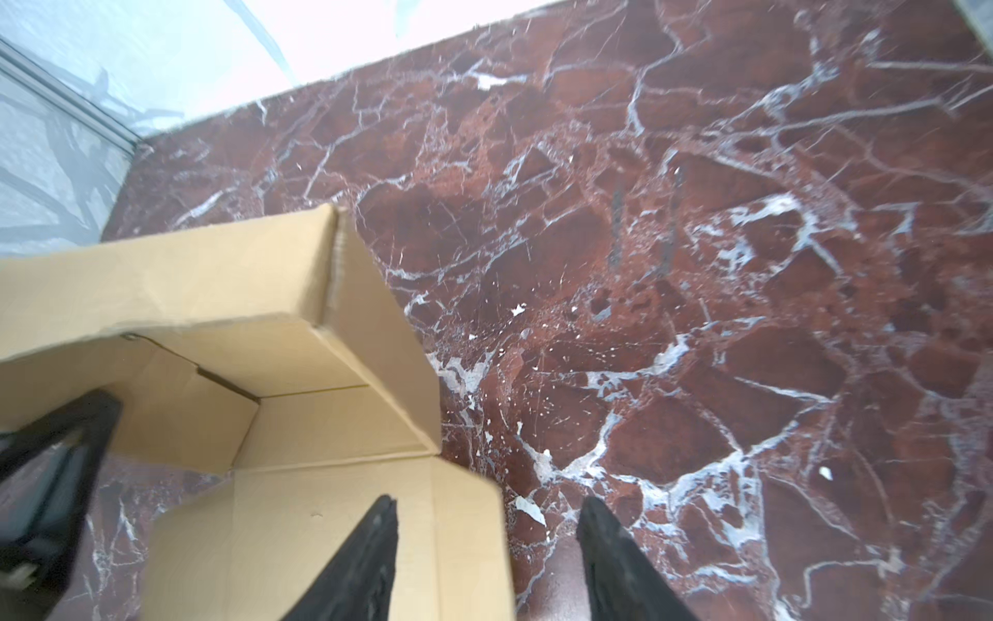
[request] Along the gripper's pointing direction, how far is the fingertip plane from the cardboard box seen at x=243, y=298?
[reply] approximately 4.1 centimeters
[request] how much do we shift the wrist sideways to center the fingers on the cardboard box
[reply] 8.0 centimeters to the left
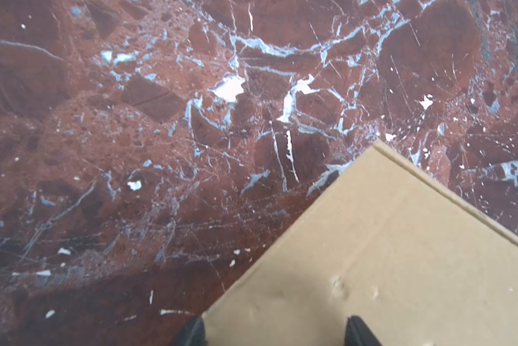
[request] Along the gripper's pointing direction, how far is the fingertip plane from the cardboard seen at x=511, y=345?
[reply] approximately 0.8 centimeters
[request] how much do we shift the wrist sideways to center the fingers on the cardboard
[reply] 9.7 centimeters to the right
